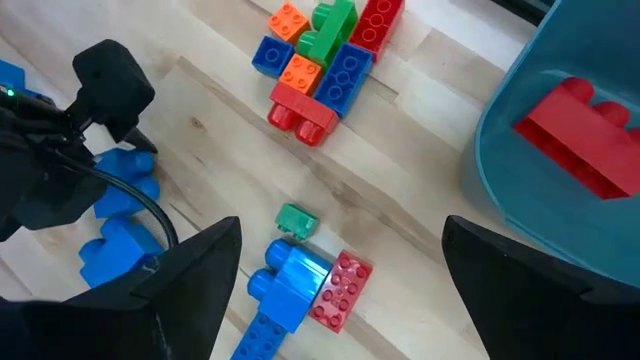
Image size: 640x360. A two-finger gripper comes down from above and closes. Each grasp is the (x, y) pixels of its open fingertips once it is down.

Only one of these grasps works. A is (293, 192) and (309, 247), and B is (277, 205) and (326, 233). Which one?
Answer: B

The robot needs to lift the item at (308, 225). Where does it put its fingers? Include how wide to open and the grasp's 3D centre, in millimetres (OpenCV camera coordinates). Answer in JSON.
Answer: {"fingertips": [[267, 217], [335, 224]], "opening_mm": 66, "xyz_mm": [-17, 41, 309]}

